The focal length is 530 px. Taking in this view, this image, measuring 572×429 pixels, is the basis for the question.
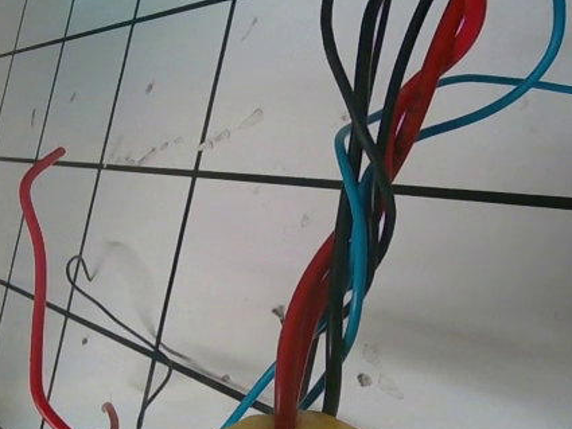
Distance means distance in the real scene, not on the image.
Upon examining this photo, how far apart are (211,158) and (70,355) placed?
16.3 centimetres

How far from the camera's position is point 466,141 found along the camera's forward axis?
0.193 m

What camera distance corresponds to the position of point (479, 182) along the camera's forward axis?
186mm

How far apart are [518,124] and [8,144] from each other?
1.391 feet

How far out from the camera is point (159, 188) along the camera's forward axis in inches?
12.00

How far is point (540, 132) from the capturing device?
17.7cm

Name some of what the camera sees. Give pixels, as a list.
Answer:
- cables [362,245]

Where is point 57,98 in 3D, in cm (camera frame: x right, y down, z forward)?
(-17.8, -9.0, 41.5)

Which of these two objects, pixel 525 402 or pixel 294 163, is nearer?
pixel 525 402

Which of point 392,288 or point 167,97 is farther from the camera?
point 167,97

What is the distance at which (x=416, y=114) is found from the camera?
0.301 ft

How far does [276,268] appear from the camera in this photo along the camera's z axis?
23.7 centimetres

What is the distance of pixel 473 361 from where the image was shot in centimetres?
17.4

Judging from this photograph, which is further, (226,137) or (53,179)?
(53,179)

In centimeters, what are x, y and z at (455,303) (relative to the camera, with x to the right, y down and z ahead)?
(5.8, 3.1, 18.2)

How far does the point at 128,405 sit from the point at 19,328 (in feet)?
0.491

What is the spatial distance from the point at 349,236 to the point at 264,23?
0.702ft

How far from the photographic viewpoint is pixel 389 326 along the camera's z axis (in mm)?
196
